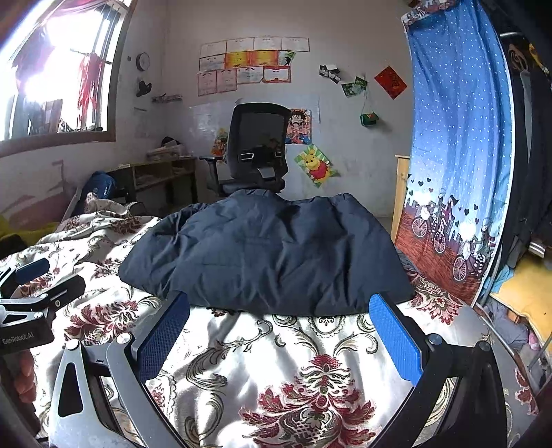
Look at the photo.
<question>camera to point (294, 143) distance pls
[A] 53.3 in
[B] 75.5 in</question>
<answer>B</answer>
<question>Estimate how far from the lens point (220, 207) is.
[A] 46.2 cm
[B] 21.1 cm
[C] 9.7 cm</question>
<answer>A</answer>
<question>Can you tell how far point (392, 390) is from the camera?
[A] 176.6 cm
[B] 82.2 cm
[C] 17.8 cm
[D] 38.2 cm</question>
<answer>C</answer>
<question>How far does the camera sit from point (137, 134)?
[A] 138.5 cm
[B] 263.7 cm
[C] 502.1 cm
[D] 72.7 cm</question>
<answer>A</answer>
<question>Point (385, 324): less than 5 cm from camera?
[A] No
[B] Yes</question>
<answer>A</answer>
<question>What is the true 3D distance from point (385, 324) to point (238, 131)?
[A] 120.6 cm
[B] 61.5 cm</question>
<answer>A</answer>
